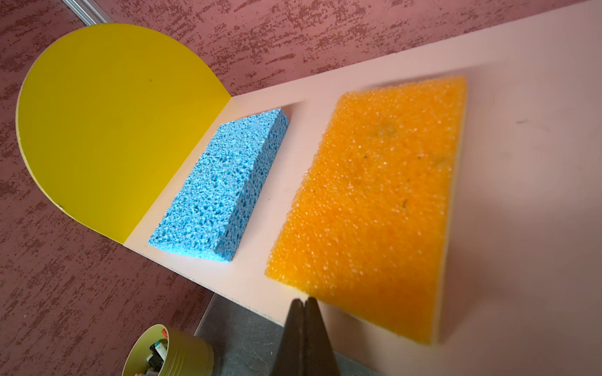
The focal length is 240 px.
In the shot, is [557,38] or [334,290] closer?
[334,290]

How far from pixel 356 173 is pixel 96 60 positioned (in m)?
0.239

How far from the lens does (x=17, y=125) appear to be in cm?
17.0

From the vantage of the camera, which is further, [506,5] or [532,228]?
[506,5]

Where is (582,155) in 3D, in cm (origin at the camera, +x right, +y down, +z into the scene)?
(11.0, -1.2, 9.3)

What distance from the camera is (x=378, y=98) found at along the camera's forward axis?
138 mm

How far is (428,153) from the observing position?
0.340 ft

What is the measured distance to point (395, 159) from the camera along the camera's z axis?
0.359 feet

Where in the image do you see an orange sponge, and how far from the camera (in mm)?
[369, 206], 102 mm

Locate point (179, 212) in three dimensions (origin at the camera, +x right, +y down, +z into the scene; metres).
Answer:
(-0.091, 0.017, 0.180)

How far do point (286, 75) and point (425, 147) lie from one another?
0.375 metres

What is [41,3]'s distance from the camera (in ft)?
1.400

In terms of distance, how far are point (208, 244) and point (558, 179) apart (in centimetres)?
16.5

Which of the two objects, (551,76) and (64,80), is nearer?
(551,76)

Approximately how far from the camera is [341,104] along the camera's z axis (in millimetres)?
151

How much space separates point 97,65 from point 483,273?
0.969 feet

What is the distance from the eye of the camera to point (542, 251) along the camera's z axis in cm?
8.4

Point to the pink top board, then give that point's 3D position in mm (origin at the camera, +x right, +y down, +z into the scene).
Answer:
(554, 154), at (104, -13, 98)

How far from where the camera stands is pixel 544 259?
0.270ft
